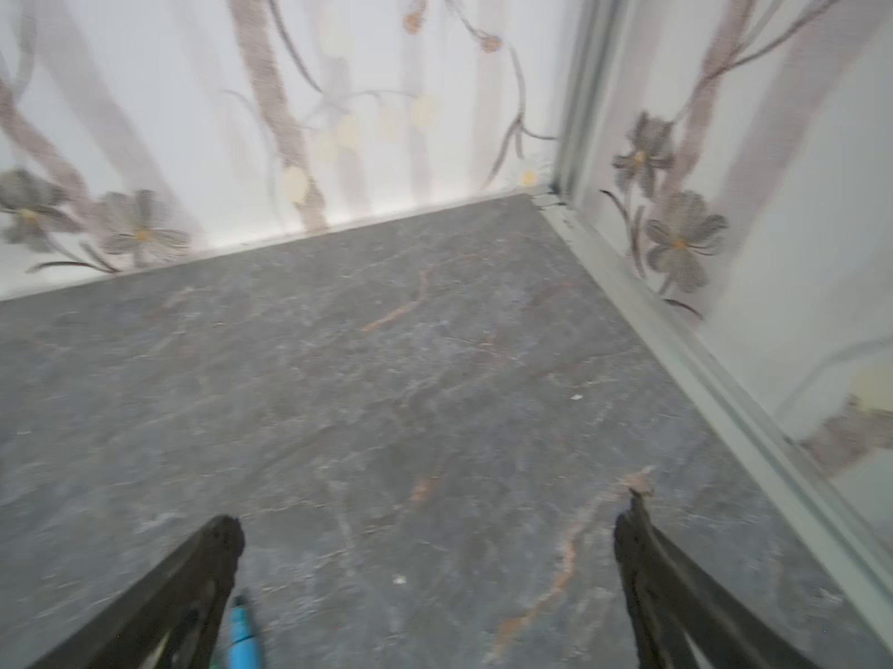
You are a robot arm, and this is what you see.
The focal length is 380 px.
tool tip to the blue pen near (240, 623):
8.9 in
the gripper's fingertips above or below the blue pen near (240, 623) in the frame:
above
